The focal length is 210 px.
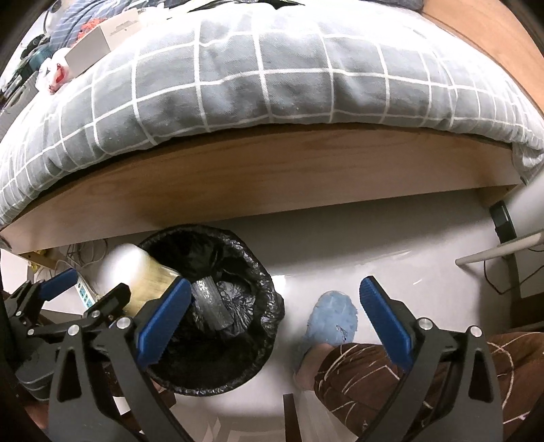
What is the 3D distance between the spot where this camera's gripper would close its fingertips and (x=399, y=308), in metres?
0.07

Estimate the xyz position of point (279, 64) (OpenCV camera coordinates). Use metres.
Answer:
(0.002, -0.105, 0.111)

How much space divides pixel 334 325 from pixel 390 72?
47.4 centimetres

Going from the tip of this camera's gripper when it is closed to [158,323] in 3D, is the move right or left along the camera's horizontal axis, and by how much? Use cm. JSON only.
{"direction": "left", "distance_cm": 5.2}

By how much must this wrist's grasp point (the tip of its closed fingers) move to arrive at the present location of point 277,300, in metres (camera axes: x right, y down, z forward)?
(-0.001, 0.071, 0.146)

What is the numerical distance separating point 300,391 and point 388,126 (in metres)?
0.59

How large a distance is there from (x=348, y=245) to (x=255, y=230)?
0.848ft

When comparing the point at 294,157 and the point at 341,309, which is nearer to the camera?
the point at 294,157

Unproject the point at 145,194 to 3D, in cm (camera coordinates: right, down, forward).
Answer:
(-16.6, -3.4, 22.5)

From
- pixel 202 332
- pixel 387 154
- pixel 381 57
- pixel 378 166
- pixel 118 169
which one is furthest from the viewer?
pixel 202 332

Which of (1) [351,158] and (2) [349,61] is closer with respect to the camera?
(2) [349,61]

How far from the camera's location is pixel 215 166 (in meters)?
0.21

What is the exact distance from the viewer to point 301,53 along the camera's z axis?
108 mm

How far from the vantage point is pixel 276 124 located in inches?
6.86

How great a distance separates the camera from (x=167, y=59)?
0.10m

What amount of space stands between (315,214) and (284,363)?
16.36 inches

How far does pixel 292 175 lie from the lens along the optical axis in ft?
0.80

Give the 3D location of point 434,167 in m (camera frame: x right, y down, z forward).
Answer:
(0.249, -0.086, 0.256)

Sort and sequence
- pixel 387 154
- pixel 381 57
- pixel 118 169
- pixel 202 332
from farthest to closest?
pixel 202 332, pixel 387 154, pixel 118 169, pixel 381 57

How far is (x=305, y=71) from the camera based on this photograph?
0.12m

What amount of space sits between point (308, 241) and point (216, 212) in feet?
1.03

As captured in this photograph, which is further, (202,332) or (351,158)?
(202,332)

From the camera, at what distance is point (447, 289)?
0.49m

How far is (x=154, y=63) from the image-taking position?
97mm

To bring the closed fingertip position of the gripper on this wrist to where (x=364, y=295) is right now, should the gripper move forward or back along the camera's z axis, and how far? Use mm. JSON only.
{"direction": "back", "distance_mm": 23}

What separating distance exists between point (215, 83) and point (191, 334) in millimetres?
497

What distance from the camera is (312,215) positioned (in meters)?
0.58
